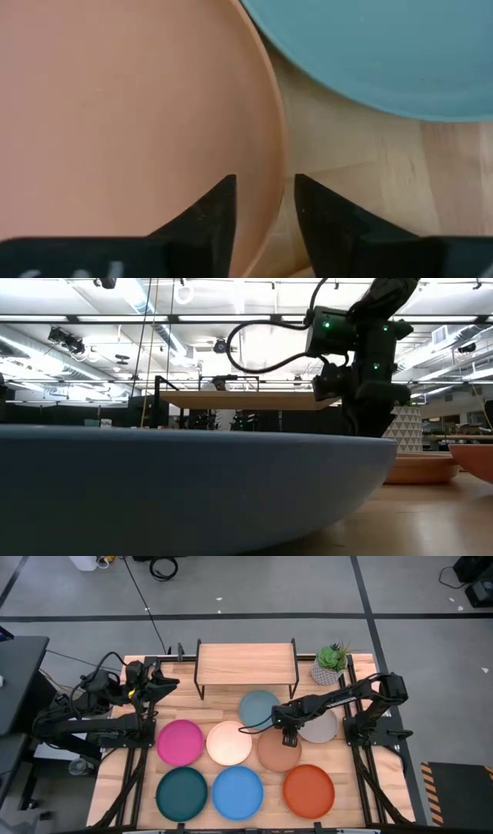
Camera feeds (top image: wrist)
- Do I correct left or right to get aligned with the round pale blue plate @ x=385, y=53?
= right
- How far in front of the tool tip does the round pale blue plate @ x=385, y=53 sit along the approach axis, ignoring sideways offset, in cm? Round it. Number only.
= 2
